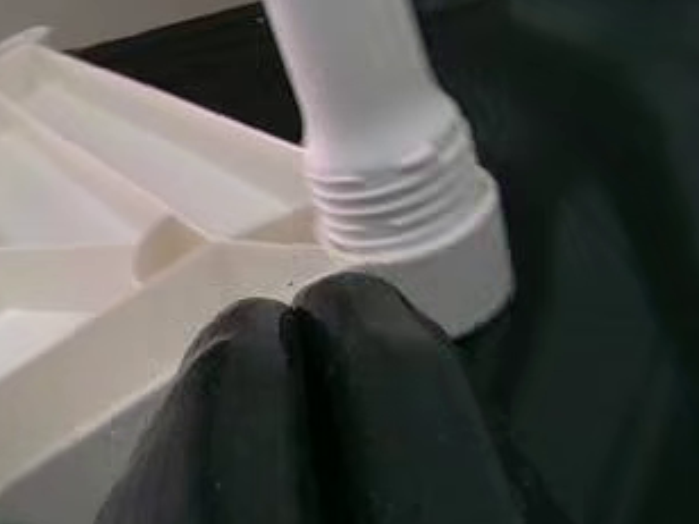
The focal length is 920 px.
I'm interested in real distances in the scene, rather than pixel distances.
Prompt: How much distance lies between the point at [337, 191] and the point at [309, 434], point to point? Tell me briefly.
Response: About 19.2 cm.

Prompt: How much distance lies between the point at [325, 223] and the point at [427, 146], point to point? Tell me briefly.
Response: About 3.8 cm.

Prompt: How much distance lies between the point at [368, 384] and the point at [604, 300], point to point? Tell me briefly.
Response: About 21.4 cm.

Prompt: i need the depth for the point at [593, 477]
Tell me briefly.
Response: 21.5 cm from the camera.

Prompt: Give the depth of the point at [309, 434] relative to the camera. Tell me briefly.
Response: Roughly 7.1 cm from the viewpoint.

Prompt: From where the camera stands, is the point at [427, 146] or the point at [368, 384] closer? Tell me briefly.
Response: The point at [368, 384], I think.

